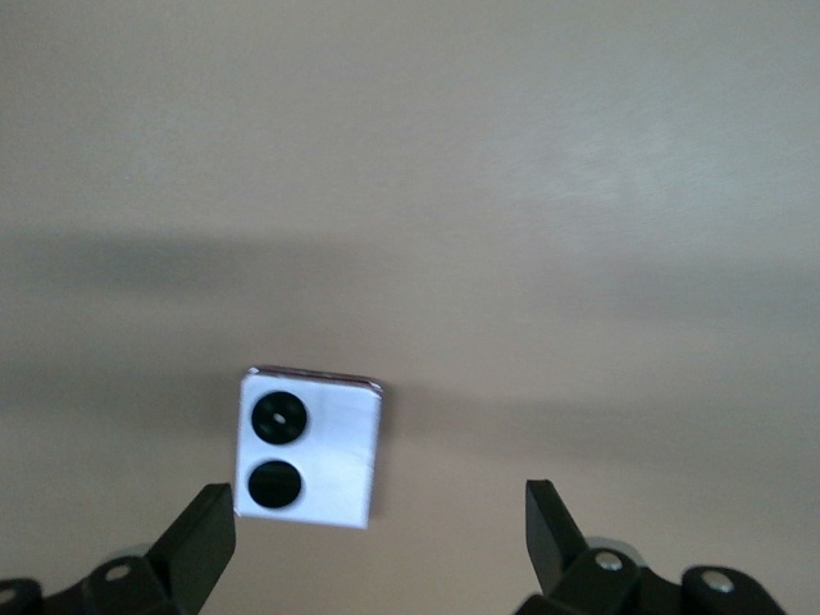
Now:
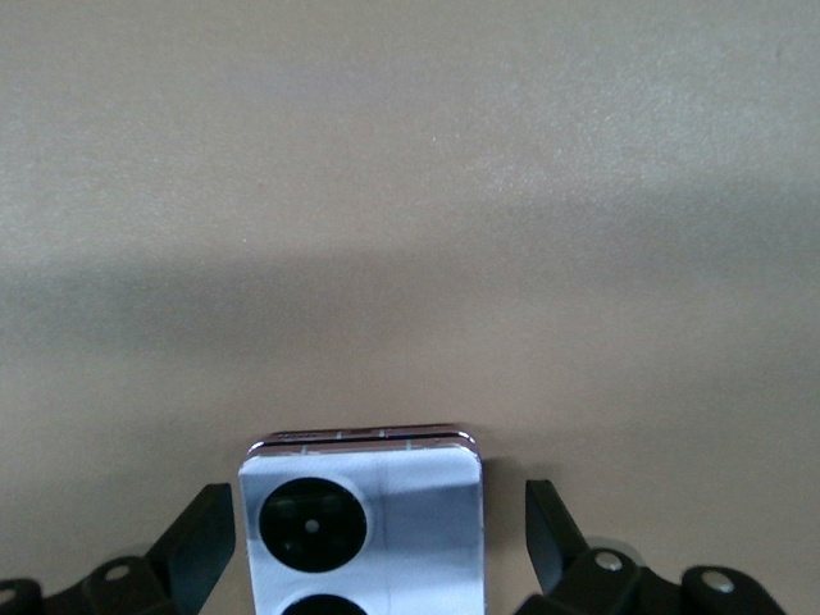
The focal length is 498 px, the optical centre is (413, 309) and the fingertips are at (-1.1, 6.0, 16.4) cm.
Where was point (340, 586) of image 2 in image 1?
[288, 455]
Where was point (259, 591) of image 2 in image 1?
[243, 452]
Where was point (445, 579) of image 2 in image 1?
[348, 462]
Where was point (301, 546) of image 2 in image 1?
[271, 428]
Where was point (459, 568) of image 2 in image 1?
[357, 457]
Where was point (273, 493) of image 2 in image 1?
[259, 397]
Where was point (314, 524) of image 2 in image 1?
[280, 417]
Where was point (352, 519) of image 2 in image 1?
[302, 418]
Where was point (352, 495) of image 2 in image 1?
[304, 405]
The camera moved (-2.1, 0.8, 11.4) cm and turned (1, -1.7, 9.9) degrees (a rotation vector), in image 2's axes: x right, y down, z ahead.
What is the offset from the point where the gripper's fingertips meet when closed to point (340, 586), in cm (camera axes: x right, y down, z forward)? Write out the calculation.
Match in image 1: (288, 455)
Lens distortion: small
Corrected for the turn = (288, 455) rotated by (-1, 1.7, -9.9) degrees = (330, 482)
Disparity in y = 482 - 586 = -104 px
Pixels from centre = 482 - 309 = 173 px
Depth = (focal length * move down - pixels from centre * move ahead) / disparity = (498 * 0.8 - 173 * 11.4) / (-104) = (398.4 - 1972.2) / (-104) = -1573.8 / (-104) = 15.1 cm
Right of the camera = (x - centre x) * depth / focal length = (340 - 413) * 15.1 / 498 = -2.2 cm
Down from the camera = (y - centre y) * depth / focal length = (586 - 309) * 15.1 / 498 = 8.4 cm
From the fingertips = (right, down, depth) - fingertips = (-2.2, 8.4, 15.1) - (-1.1, 6.0, 16.4) = (-1.1, 2.4, -1.3) cm
Between the fingers? no
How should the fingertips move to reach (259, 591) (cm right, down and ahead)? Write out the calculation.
Match in image 1: (243, 452)
Lens distortion: small
Corrected for the turn = (243, 452) rotated by (-1, 1.7, -9.9) degrees = (286, 486)
Disparity in y = 486 - 591 = -105 px
Pixels from centre = 486 - 309 = 177 px
Depth = (focal length * move down - pixels from centre * move ahead) / disparity = (498 * 0.8 - 177 * 11.4) / (-105) = (398.4 - 2017.8) / (-105) = -1619.4 / (-105) = 15.4 cm
Right of the camera = (x - centre x) * depth / focal length = (259 - 413) * 15.4 / 498 = -4.8 cm
Down from the camera = (y - centre y) * depth / focal length = (591 - 309) * 15.4 / 498 = 8.7 cm
From the fingertips = (right, down, depth) - fingertips = (-4.8, 8.7, 15.4) - (-1.1, 6.0, 16.4) = (-3.7, 2.7, -1.0) cm
Between the fingers? no
